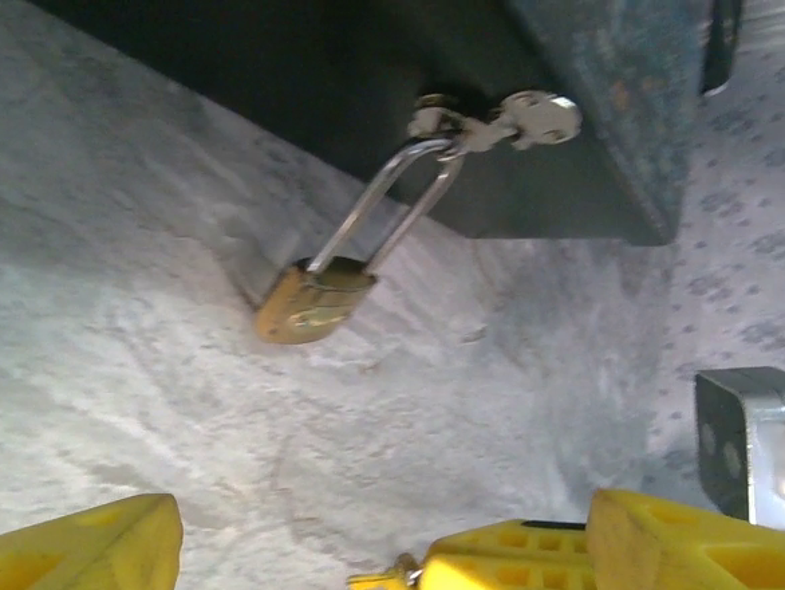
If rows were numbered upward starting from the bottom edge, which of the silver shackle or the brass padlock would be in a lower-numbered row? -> the brass padlock
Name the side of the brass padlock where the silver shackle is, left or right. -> right
